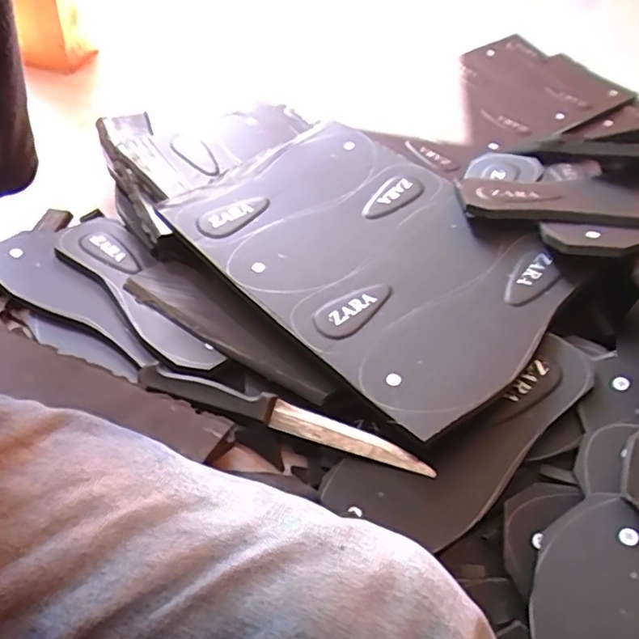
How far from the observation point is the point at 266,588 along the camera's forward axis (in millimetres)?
242

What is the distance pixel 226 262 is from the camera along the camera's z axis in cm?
52.0

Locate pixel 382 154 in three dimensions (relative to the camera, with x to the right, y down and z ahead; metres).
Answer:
(0.070, -0.183, 0.635)

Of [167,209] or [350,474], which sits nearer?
[350,474]

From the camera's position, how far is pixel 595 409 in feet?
1.464

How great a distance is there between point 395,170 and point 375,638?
471mm

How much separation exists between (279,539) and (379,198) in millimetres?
402

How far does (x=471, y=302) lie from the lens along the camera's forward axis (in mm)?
494

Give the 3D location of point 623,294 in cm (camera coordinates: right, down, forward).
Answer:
(25.4, -2.1, 47.6)

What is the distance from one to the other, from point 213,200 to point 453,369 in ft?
0.980

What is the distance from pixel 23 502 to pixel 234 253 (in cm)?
29.8

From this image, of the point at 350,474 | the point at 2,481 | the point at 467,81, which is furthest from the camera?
the point at 467,81

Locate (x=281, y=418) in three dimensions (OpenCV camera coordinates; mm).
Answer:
(-31, 82, 472)

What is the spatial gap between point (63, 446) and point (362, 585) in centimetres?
17.8

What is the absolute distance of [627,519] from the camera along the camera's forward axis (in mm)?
379

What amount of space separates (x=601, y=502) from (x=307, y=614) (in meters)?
0.254

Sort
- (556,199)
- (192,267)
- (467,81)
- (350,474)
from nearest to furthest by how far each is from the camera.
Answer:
(350,474) → (556,199) → (192,267) → (467,81)

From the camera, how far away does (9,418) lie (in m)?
0.315

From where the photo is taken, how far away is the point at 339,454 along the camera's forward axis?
18.21 inches

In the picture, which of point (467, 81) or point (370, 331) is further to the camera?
point (467, 81)

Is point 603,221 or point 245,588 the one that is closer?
point 245,588

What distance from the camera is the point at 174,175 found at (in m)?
0.626

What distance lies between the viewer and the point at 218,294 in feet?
1.858
